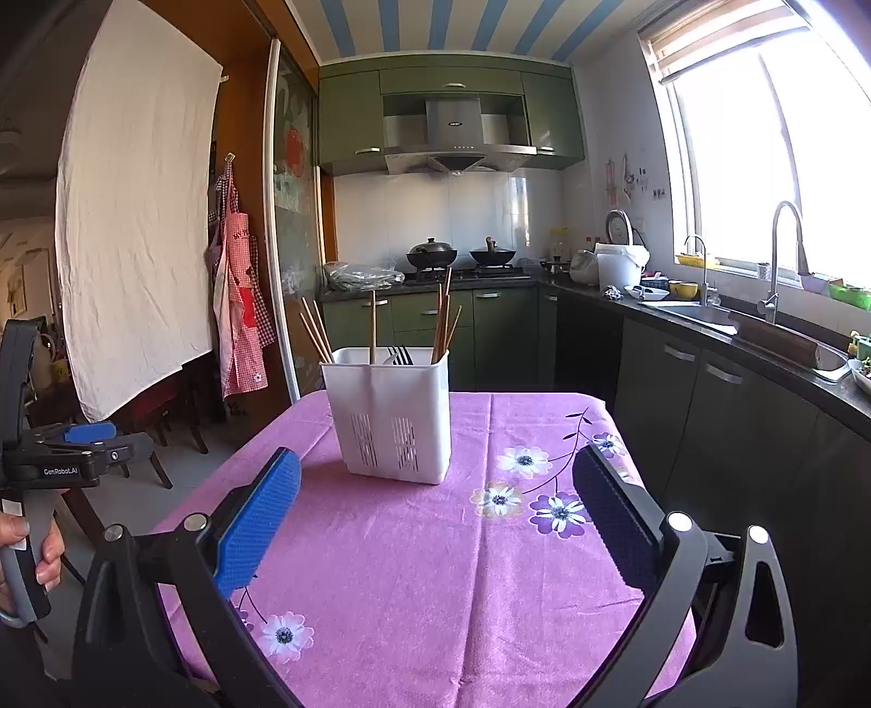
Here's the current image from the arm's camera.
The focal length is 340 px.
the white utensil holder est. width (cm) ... 14.0
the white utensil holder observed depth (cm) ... 36.6
